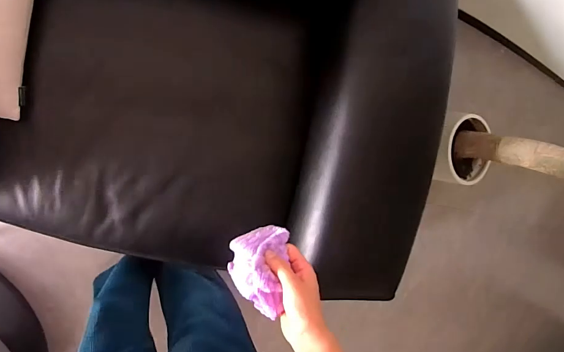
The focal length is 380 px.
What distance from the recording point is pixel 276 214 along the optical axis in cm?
92.5

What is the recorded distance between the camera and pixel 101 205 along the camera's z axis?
2.518 feet

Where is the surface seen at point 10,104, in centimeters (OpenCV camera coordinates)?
(-55.0, -14.2, 61.3)

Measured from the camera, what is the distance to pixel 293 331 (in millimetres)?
447

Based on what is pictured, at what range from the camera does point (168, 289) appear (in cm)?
105.9

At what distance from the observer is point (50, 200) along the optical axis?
73.3cm

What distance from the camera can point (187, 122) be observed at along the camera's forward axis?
81.3cm

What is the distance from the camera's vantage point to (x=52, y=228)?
75.9 centimetres

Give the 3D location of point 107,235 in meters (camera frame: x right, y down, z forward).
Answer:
(-0.399, 0.146, 0.800)

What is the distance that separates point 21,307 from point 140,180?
92.6 cm

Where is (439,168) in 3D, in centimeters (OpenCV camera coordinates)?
(56.5, -1.7, 125.9)

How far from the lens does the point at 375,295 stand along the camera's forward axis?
2.921ft

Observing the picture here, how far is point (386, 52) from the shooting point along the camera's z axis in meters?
0.704
